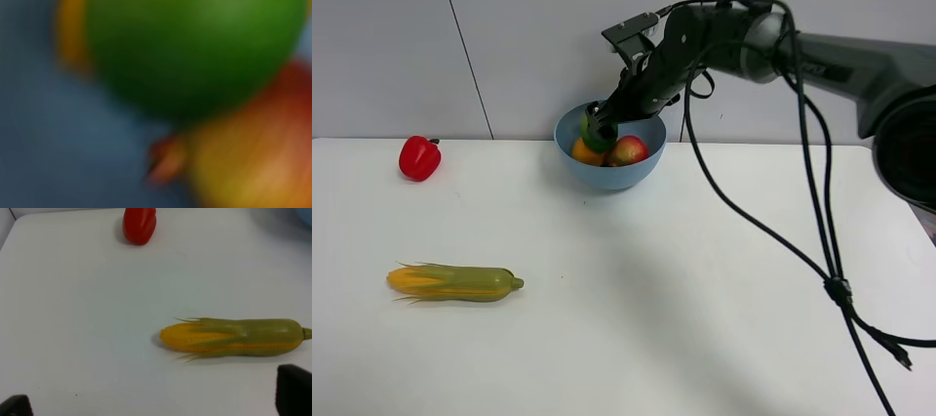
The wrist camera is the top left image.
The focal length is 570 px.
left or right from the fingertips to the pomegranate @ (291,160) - Right
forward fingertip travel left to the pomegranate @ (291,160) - 7.4 centimeters
